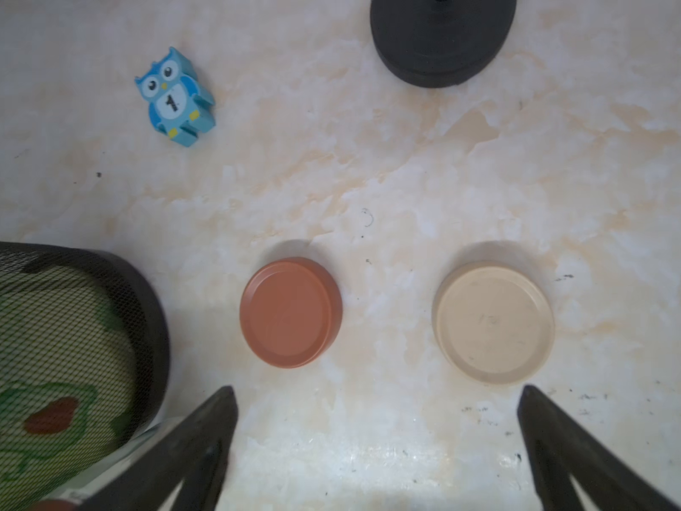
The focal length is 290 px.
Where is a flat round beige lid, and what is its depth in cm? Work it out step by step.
Pixel: (492, 323)
Edge pixels: (467, 374), (518, 271)
Apparent size = √((518 − 467)² + (374 − 271)²) = 115 px
Actual size ≈ 7.9 cm
Distance = focal length × actual size ÷ apparent size = 290 × 7.9 ÷ 115 = 19.9 cm
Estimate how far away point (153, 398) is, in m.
0.253
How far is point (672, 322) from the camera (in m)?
0.200
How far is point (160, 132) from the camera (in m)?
0.254
